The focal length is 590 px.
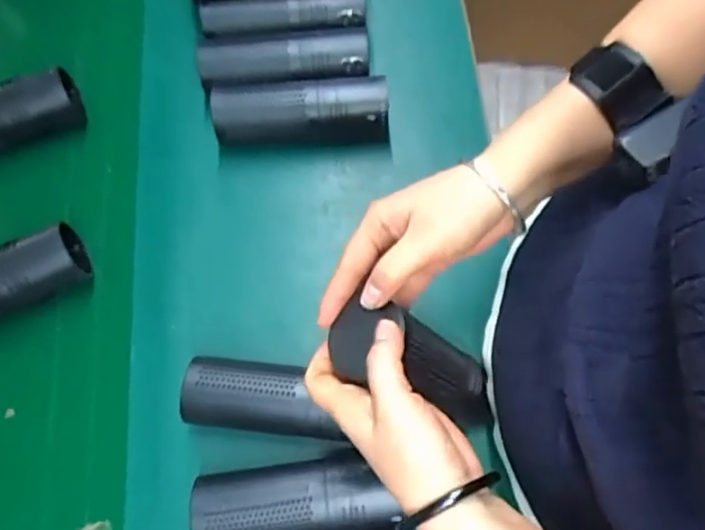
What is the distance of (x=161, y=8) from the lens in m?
0.584

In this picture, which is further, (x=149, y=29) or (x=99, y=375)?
(x=149, y=29)

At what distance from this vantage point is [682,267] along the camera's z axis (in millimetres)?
183

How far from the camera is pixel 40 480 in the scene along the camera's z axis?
508mm

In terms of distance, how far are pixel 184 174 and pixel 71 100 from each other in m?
0.133

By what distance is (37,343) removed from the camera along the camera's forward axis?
54.3 centimetres

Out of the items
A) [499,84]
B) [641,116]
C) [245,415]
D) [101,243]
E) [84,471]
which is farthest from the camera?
[499,84]

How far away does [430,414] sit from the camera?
317 millimetres

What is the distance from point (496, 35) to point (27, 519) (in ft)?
3.711

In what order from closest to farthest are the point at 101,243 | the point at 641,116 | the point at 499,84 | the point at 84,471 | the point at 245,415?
the point at 641,116 → the point at 245,415 → the point at 84,471 → the point at 101,243 → the point at 499,84

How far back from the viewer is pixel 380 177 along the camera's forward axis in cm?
55.1

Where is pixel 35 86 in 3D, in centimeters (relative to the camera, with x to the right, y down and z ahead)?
(-30.1, -17.0, 57.1)

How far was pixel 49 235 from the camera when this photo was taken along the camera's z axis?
523 mm

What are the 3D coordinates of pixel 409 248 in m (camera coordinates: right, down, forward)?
(0.033, -0.010, 0.344)

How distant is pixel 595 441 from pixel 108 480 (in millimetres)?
406

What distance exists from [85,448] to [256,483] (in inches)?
6.81

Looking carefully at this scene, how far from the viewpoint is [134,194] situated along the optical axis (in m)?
0.590

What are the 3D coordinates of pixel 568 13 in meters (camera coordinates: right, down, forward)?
(0.442, -0.514, 1.173)

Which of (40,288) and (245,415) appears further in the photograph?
(40,288)

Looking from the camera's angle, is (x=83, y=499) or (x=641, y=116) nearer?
(x=641, y=116)

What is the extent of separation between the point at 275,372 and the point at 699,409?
346 millimetres

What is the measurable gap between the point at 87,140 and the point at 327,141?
0.798 ft

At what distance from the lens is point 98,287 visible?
558 mm
